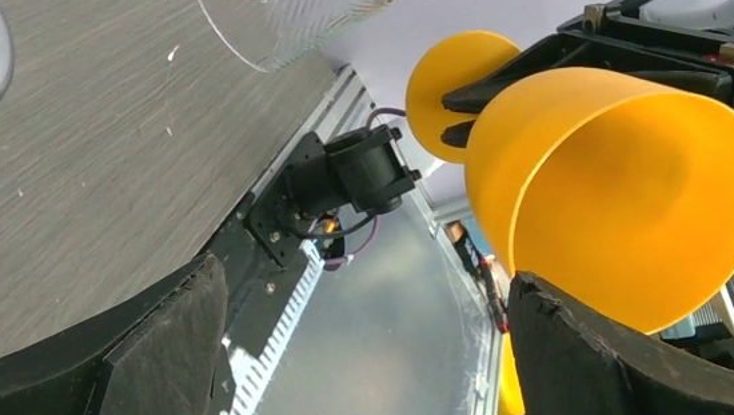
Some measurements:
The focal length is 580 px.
Question: Is distance camera to the spot at pixel (146, 48) smaller than 1100 millimeters?
Answer: yes

Question: Find the real distance, not the image one, between the spot at pixel (599, 402) and the spot at pixel (216, 59). (in mm)
Answer: 606 millimeters

Question: Depth ordering question: the spot at pixel (263, 267) in front of the spot at pixel (15, 79) relative to the camera?
Answer: no

